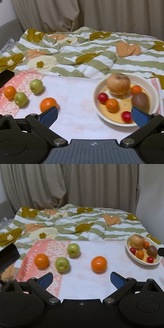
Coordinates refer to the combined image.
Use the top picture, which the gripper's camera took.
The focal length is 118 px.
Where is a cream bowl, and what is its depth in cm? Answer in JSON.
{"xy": [150, 93], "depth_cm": 34.4}
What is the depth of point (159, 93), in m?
0.36
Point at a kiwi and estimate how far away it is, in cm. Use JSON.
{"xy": [140, 99], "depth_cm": 30.4}
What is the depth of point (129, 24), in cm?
128.7
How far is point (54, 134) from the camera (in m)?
0.07
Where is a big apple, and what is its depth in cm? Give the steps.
Pixel: (118, 83)
Opposite edges: (106, 85), (130, 84)
Size in the image = √((130 − 106)² + (85 − 84)²) = 24 px
Physical size ≈ 7.1 cm
Distance from the camera = focal length × physical size / size in the image = 118 × 7.1 / 24 = 34.9 cm
